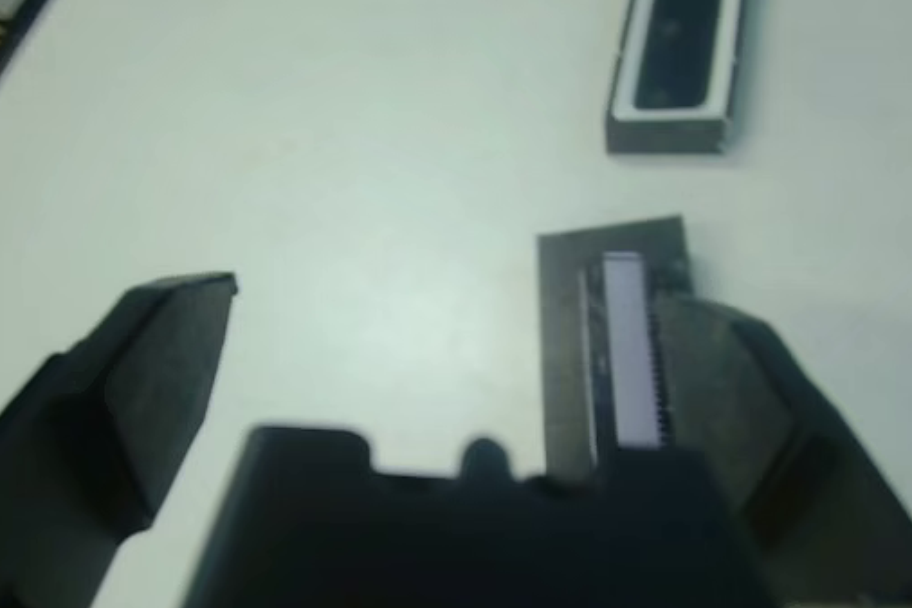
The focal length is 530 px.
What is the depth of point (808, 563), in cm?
7.0
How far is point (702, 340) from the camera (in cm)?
9.7
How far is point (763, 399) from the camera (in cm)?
7.9
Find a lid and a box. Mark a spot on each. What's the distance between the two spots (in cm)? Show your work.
Lid: at (611, 329), depth ~ 19.3 cm
Box: at (628, 74), depth ~ 23.7 cm
Difference in the image plane ~ 11.6 cm
Depth difference = 23.7 - 19.3 = 4.4 cm
Distance = sqrt(difference in the image plane**2 + depth difference**2) = sqrt(11.6**2 + 4.4**2) = 12.4 cm
